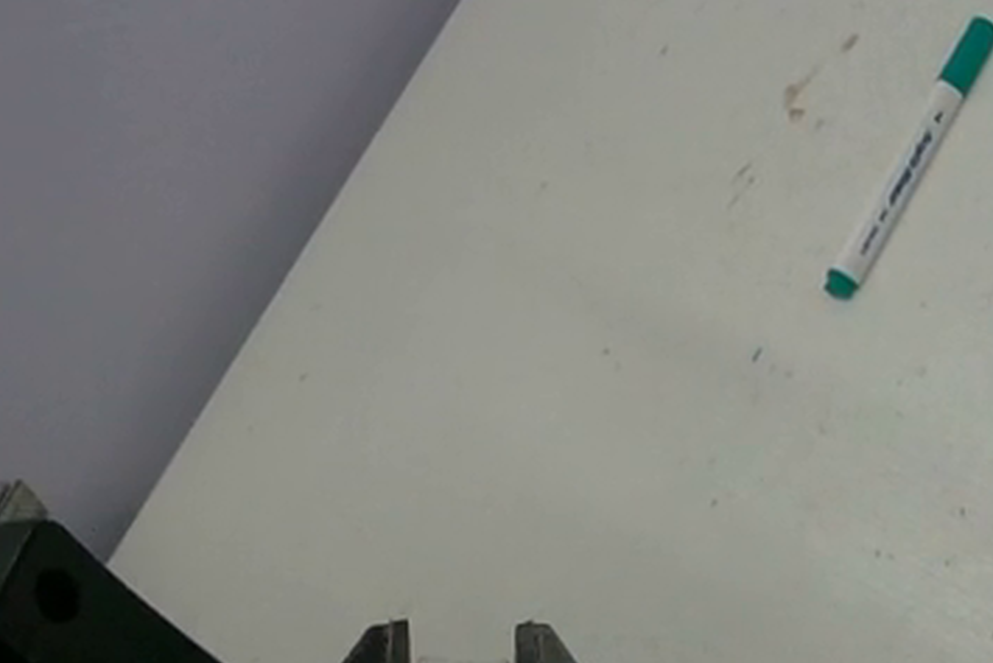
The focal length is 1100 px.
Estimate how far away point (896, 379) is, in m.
0.40
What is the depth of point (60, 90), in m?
0.63
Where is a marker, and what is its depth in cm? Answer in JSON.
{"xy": [974, 46], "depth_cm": 42.4}
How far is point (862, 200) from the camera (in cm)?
44.1
